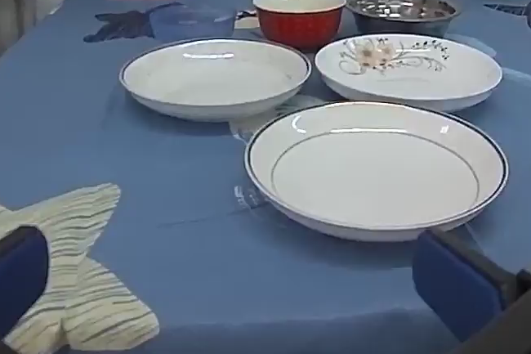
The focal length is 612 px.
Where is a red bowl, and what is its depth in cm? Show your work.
Pixel: (299, 18)
Endpoints: (258, 20), (341, 20)
Size in the image = 341 - 258 = 83 px
Physical size ≈ 9.2 cm
Distance = focal length * physical size / size in the image = 612 * 9.2 / 83 = 67.8 cm
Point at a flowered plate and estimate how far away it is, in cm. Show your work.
Pixel: (410, 71)
Endpoints: (314, 58), (500, 82)
Size in the image = sqrt((500 - 314)^2 + (82 - 58)^2) = 188 px
Physical size ≈ 17.9 cm
Distance = focal length * physical size / size in the image = 612 * 17.9 / 188 = 58.3 cm
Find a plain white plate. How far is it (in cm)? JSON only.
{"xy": [214, 79], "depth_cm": 59.0}
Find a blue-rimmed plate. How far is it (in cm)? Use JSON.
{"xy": [378, 169], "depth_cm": 42.1}
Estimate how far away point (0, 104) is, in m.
0.568
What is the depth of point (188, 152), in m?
0.471
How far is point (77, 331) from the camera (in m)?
0.292
